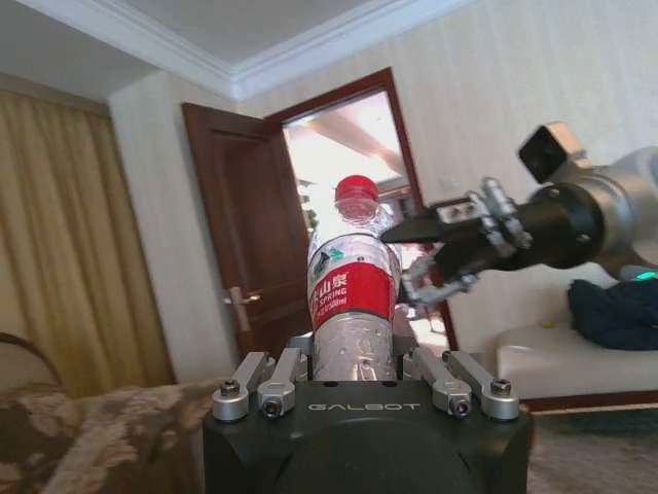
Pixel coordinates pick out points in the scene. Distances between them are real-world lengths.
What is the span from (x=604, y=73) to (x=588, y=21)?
0.280m

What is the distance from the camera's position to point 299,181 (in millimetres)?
2846

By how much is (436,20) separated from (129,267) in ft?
8.124

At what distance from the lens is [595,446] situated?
168.7 cm

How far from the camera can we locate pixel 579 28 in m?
2.069

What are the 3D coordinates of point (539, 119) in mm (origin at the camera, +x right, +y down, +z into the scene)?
(1122, -716, 2169)

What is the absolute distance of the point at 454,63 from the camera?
2323 mm

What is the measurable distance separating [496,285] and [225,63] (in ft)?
7.491

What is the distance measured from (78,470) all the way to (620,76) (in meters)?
2.766

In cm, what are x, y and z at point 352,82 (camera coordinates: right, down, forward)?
(13.3, -107.7, 256.3)

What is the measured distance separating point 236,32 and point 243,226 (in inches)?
47.89

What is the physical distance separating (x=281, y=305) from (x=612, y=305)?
164.4 centimetres

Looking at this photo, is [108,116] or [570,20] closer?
[570,20]

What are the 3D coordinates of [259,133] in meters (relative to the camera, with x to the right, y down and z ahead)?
(-0.458, -0.764, 2.590)

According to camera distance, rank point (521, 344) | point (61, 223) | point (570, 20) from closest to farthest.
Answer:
point (521, 344)
point (570, 20)
point (61, 223)

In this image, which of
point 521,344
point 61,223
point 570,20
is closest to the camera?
point 521,344

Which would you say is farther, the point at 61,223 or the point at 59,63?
the point at 61,223

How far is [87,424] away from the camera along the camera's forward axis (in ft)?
4.437

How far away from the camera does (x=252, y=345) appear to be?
216.4cm

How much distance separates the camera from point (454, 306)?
2381 millimetres

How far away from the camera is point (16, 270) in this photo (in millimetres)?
2072

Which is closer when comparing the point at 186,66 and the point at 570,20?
the point at 570,20

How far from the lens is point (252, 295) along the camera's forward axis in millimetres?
2233
